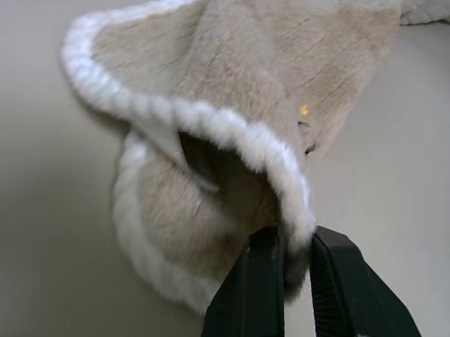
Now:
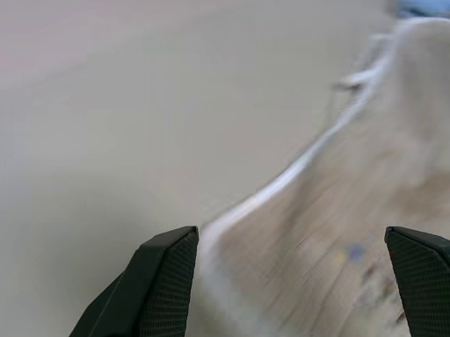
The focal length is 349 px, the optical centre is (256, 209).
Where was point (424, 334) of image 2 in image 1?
on the gripper
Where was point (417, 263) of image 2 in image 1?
on the gripper
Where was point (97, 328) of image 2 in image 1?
on the gripper
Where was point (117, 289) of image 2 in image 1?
on the gripper
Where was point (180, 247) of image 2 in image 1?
on the gripper
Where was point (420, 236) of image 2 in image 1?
on the gripper
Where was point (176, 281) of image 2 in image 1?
on the gripper
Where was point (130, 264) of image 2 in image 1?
on the gripper
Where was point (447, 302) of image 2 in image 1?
on the gripper
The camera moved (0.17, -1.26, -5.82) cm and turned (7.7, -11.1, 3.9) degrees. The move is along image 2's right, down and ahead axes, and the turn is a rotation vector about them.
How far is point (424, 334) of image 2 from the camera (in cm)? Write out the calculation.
Same point in image 1: it moves with the camera, so can't triangulate
Depth ≈ 8.0 cm
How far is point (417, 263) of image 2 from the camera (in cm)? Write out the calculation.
Same point in image 1: it moves with the camera, so can't triangulate
Depth ≈ 8.5 cm
